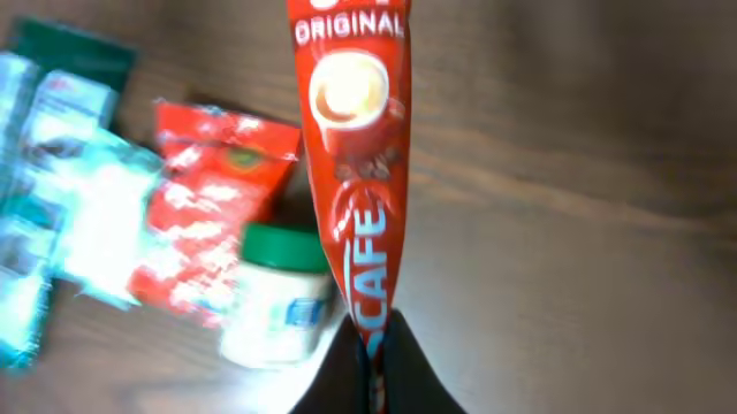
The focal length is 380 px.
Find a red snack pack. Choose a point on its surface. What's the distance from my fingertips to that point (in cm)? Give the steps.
Where the fingertips would meet: pixel (364, 342), depth ≈ 9.5 cm
Red snack pack: pixel (228, 150), depth ≈ 27.9 cm
Ahead = object depth - fingertip depth = 27.9 - 9.5 = 18.4 cm
Right of the fingertips ≈ -10.2 cm
Down from the fingertips ≈ -7.6 cm
Straight-line distance = √(ahead² + right² + down²) = √(18.4² + (-10.2)² + (-7.6)²) = 22.4 cm
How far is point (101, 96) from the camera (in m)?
0.318
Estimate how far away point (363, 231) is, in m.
0.079
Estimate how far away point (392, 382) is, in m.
0.061
